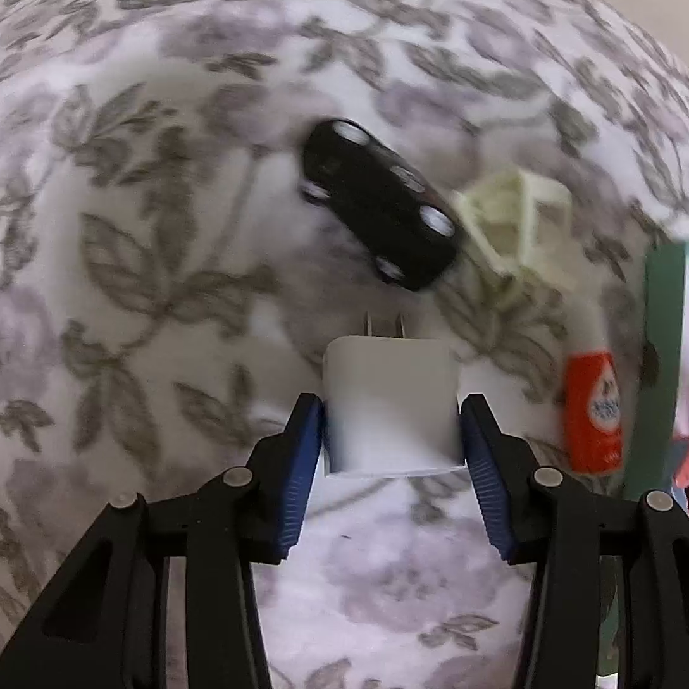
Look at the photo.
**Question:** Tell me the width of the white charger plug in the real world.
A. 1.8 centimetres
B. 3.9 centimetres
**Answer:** B. 3.9 centimetres

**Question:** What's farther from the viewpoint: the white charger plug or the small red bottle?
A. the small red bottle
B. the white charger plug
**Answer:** A. the small red bottle

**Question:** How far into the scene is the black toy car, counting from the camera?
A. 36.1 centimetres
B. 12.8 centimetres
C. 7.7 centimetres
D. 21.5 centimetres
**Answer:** B. 12.8 centimetres

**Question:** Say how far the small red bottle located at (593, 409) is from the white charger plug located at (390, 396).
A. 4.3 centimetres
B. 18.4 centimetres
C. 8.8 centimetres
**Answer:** C. 8.8 centimetres

